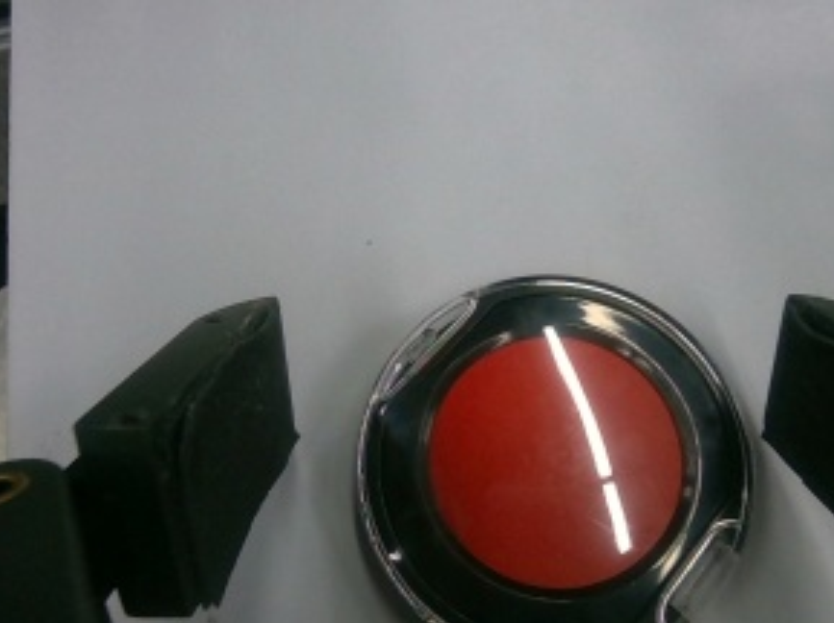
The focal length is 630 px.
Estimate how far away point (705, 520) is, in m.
0.097
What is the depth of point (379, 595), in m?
0.099
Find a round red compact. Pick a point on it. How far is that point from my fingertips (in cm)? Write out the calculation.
Where the fingertips would meet: pixel (533, 382), depth ≈ 11.2 cm
Round red compact: pixel (555, 474), depth ≈ 9.8 cm
Ahead = object depth - fingertip depth = 9.8 - 11.2 = -1.4 cm
Right of the fingertips ≈ 0.2 cm
Down from the fingertips ≈ 1.4 cm
Total distance = √(ahead² + right² + down²) = √((-1.4)² + 0.2² + 1.4²) = 2.0 cm
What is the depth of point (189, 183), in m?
0.127
